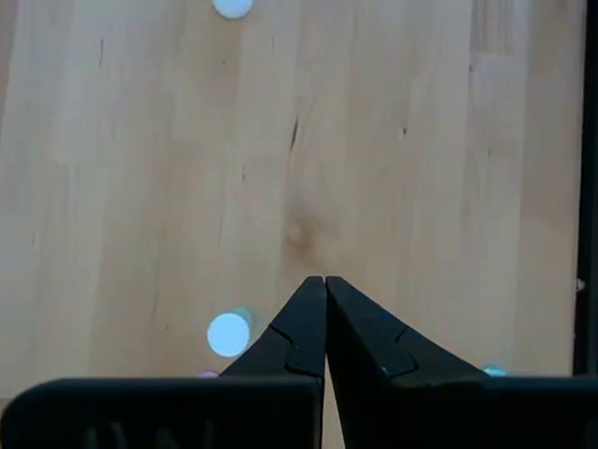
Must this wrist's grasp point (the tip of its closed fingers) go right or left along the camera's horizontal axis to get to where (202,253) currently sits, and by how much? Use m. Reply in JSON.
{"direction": "left", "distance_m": 0.083}

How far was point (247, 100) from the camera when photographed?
0.326 metres

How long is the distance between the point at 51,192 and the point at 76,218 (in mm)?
30

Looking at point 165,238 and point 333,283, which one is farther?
point 165,238

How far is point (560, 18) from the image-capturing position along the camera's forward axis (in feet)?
1.117

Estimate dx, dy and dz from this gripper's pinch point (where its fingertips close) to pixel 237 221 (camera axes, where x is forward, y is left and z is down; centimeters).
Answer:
(20.9, 5.5, -2.2)

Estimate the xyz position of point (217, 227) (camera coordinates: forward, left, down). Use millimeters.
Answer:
(318, 65, 3)

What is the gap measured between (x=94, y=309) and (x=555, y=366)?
365 mm

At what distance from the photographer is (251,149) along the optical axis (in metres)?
0.323

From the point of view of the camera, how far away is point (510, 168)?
0.330 metres

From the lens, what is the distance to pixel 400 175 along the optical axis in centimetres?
32.6

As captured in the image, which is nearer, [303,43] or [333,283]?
[333,283]

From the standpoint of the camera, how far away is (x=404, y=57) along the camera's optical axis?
0.333 m

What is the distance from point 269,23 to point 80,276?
256mm

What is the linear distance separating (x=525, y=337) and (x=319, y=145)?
0.222 m

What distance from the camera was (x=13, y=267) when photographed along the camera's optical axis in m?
0.311

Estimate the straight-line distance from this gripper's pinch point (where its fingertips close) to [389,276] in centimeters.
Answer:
22.1

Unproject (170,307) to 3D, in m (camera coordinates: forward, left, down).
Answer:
(0.313, 0.102, 0.065)

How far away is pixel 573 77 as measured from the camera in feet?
1.107

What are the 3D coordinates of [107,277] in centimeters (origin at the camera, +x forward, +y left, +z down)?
(31.3, 15.2, 4.2)

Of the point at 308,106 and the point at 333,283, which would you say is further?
the point at 308,106

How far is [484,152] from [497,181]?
1.00 inches

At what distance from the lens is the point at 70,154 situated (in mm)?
319

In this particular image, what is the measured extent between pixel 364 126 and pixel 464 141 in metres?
0.081

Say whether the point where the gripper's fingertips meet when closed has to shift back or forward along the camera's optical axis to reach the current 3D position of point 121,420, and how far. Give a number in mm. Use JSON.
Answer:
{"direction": "back", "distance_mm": 75}
